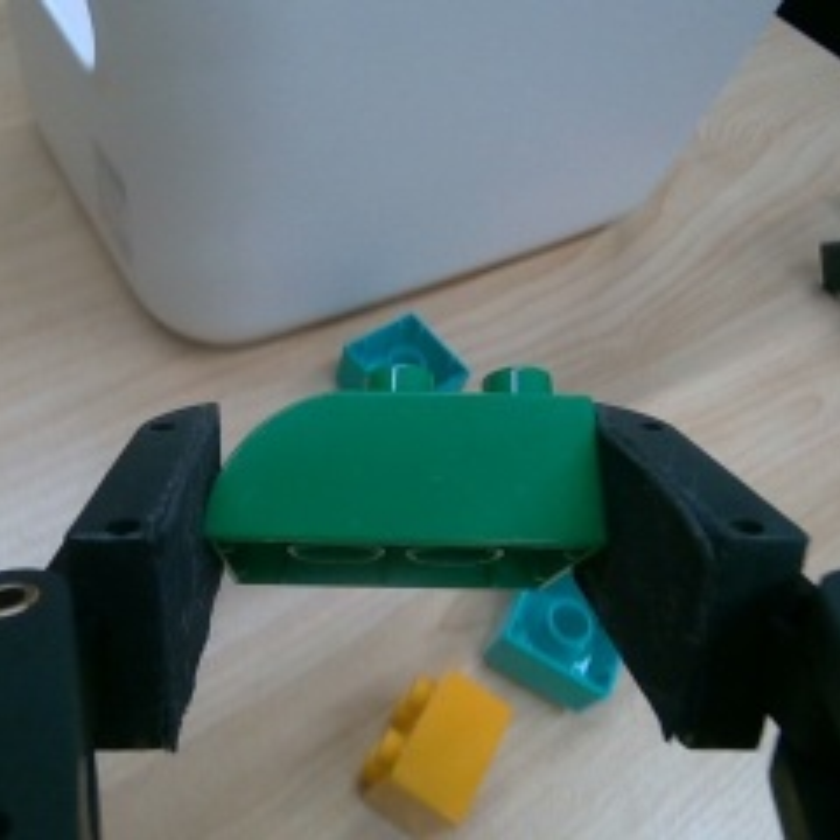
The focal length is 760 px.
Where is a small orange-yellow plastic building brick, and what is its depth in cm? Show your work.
Pixel: (428, 761)
Edge pixels: (388, 728), (481, 778)
Size in the image = √((481 − 388)² + (778 − 728)²) = 106 px
Physical size ≈ 2.4 cm
Distance = focal length × physical size / size in the image = 760 × 2.4 / 106 = 17.2 cm
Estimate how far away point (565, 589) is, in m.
0.221
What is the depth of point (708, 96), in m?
0.285
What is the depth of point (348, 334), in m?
0.286
